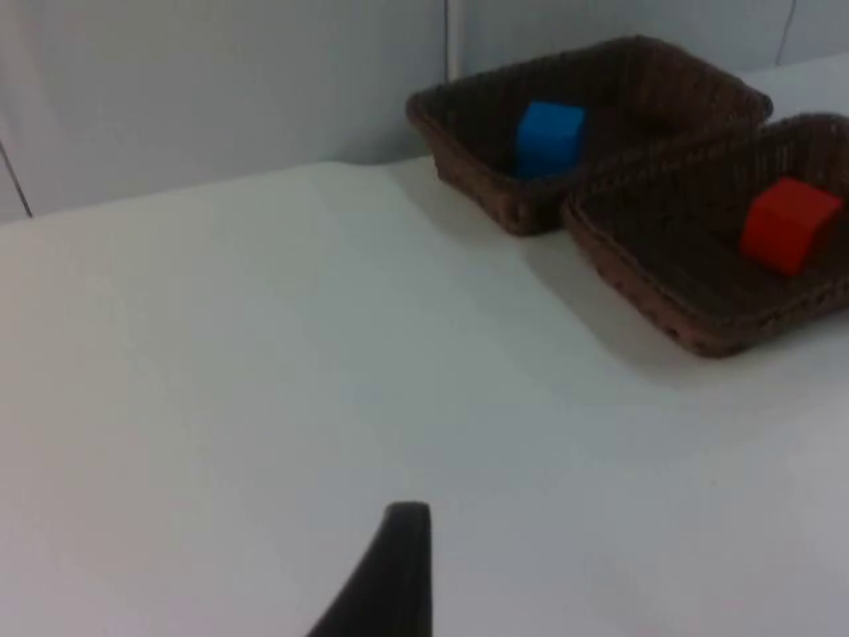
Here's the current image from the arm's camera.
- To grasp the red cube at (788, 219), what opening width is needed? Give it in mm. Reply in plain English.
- The red cube at (788, 219) measures 55 mm across.
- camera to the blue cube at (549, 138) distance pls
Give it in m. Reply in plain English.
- The blue cube at (549, 138) sits 0.686 m from the camera.
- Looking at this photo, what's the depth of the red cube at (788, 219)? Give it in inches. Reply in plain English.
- In this image, the depth of the red cube at (788, 219) is roughly 23.8 in.
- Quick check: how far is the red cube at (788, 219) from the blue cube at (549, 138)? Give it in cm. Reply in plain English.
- Taking depth into account, the red cube at (788, 219) and the blue cube at (549, 138) are 19.9 cm apart.
